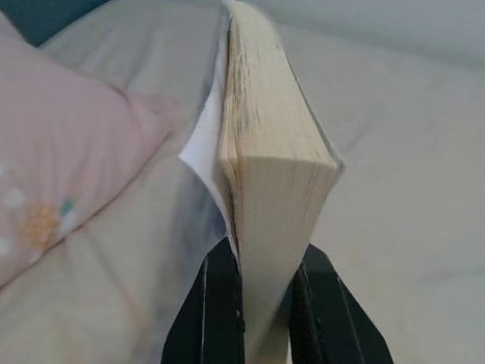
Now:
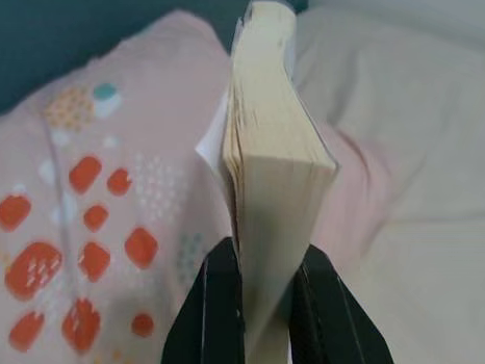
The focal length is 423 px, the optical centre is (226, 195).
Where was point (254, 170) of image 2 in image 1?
moved
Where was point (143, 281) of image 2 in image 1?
out of view
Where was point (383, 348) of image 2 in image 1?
on the gripper
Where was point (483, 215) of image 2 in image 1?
hidden
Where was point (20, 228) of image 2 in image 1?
out of view
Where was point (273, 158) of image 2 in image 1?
moved
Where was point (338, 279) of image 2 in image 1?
on the gripper
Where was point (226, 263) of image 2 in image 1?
on the gripper
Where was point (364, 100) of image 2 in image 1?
[155, 66]
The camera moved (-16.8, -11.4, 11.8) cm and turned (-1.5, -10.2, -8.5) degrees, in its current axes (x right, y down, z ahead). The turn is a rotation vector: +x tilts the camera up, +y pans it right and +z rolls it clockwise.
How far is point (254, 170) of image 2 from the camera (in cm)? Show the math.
Match in image 1: it moved, so can't triangulate
Depth by eye ≈ 7.6 cm
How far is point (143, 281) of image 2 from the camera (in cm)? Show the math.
Match in image 1: out of view, so can't triangulate
Depth by eye ≈ 34.7 cm
